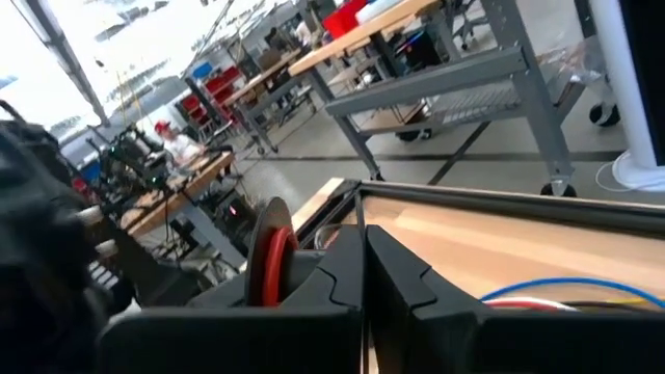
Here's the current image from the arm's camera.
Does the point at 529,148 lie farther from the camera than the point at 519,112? yep
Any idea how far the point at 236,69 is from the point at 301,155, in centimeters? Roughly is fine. 204
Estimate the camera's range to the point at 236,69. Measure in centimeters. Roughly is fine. 515
